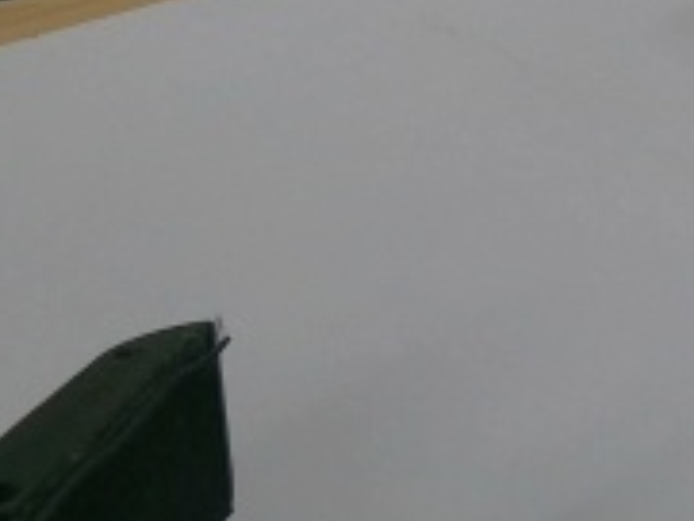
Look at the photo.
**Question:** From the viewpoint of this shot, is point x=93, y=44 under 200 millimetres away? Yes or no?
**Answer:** No

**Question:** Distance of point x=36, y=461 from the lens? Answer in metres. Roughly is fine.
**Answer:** Estimated at 0.07 metres.

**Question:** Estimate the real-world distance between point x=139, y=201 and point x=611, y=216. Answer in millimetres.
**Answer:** About 159 millimetres, straight-line.

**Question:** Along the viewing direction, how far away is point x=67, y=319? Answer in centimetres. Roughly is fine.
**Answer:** Estimated at 26 centimetres.

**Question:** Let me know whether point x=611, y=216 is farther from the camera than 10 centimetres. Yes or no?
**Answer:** Yes

